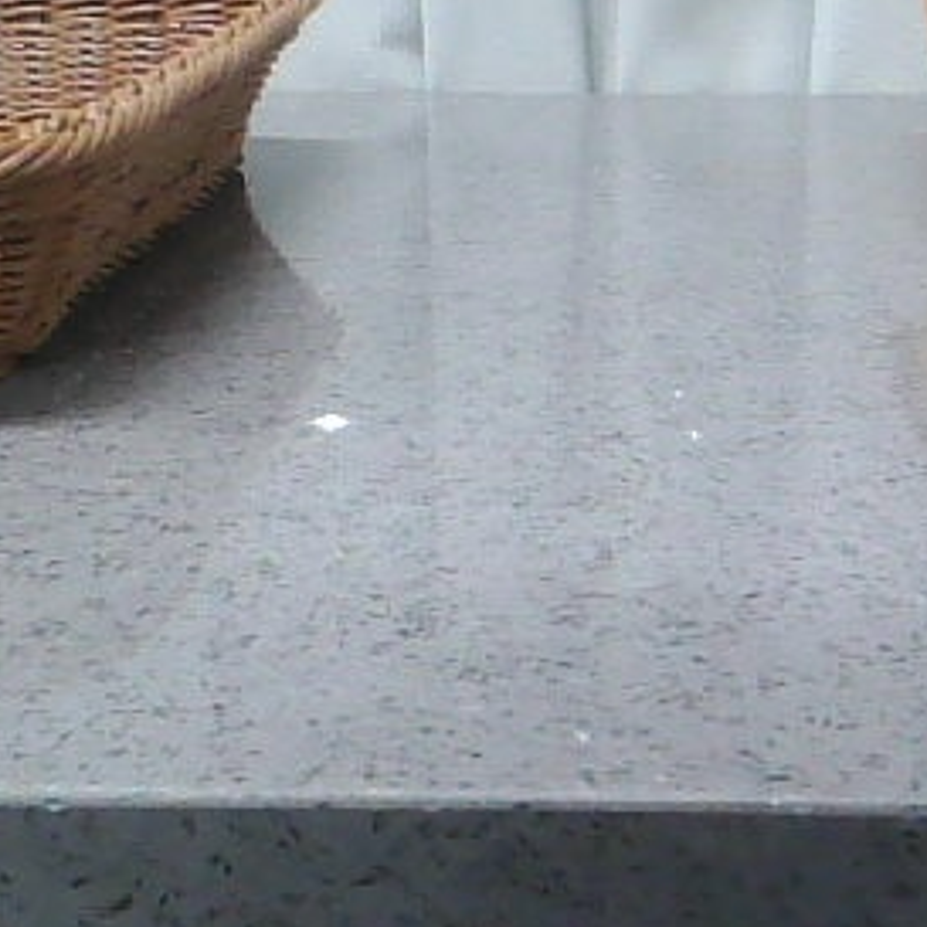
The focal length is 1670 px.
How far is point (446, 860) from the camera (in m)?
0.255
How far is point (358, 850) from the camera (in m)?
0.254
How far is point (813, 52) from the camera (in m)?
0.833
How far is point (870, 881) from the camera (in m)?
0.254
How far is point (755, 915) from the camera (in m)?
0.257
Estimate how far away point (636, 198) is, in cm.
85.4
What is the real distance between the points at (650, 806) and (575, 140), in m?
0.652
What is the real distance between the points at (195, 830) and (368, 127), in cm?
65.0
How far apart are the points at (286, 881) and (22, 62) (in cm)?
51.8
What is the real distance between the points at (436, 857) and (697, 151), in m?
0.653
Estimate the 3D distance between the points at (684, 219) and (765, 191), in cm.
4.7
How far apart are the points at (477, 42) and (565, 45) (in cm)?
4.4
